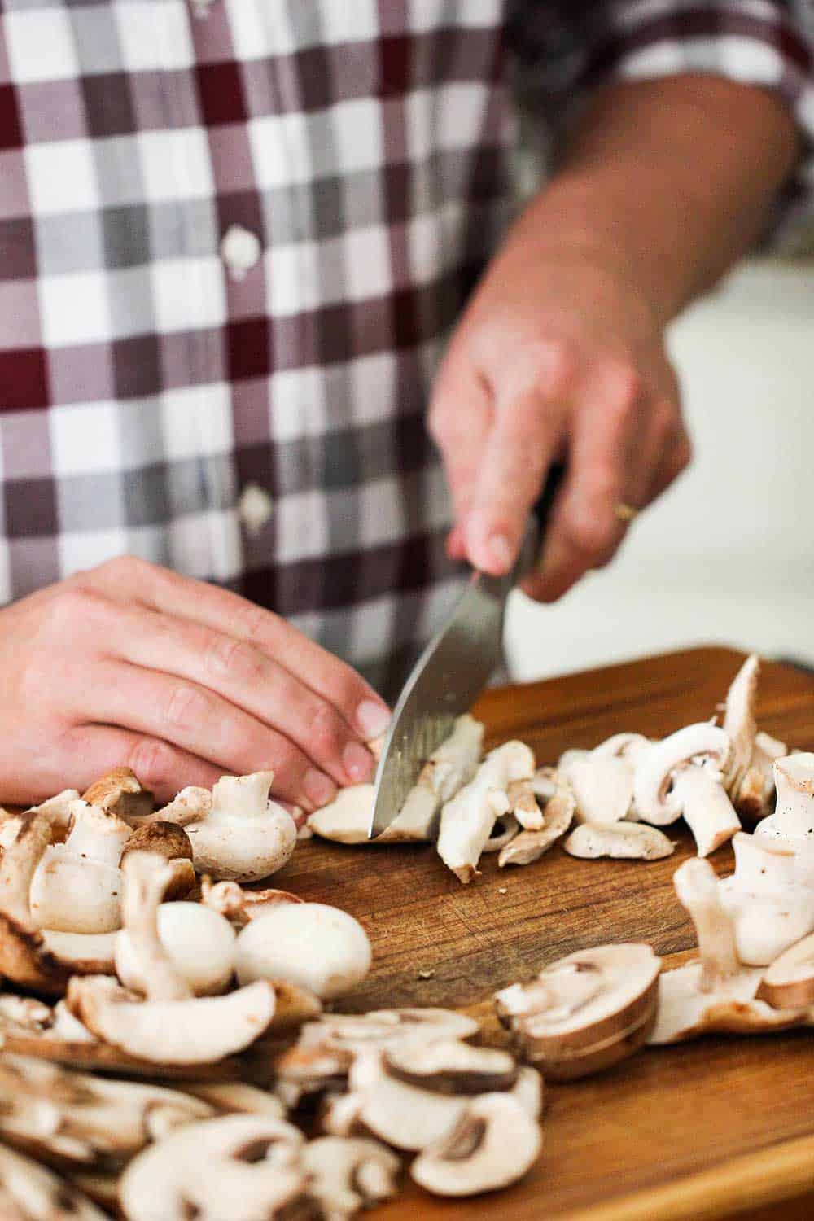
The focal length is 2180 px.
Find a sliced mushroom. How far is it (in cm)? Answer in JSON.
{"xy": [714, 973], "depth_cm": 66.2}
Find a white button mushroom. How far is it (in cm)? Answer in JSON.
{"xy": [305, 949], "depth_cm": 65.1}
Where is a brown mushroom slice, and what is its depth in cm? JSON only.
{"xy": [584, 1005], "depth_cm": 63.3}
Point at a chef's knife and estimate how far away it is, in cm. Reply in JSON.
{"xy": [452, 671], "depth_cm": 84.4}
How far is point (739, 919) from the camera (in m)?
0.674
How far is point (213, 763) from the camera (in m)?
0.802
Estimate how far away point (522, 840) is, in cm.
76.8
